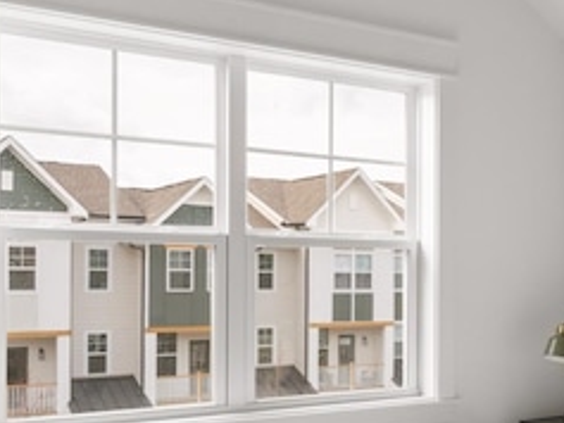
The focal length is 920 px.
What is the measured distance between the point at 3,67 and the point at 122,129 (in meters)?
0.46

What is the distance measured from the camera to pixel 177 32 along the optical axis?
378 centimetres

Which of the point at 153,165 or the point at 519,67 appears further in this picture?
the point at 519,67

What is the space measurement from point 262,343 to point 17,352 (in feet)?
3.21

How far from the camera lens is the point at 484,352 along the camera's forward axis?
439 cm

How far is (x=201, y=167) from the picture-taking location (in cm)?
398

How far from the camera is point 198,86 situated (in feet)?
13.1

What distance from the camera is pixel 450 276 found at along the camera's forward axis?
4310mm

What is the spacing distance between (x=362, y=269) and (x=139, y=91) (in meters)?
1.25

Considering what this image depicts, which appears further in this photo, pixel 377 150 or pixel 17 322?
pixel 377 150

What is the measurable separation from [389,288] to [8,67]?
1848mm

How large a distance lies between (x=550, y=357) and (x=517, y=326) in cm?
28

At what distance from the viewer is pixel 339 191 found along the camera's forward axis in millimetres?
4266

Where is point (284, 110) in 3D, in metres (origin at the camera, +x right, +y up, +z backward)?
(0.03, 0.44, -4.17)

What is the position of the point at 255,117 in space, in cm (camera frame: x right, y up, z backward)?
(-10, 40, -410)

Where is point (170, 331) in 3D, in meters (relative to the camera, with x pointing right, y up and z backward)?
(-0.45, -0.50, -3.88)

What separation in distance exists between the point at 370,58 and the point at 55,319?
1716mm

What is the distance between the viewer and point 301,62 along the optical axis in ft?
13.5

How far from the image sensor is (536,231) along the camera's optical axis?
4.57 metres

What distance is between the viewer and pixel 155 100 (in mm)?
3921
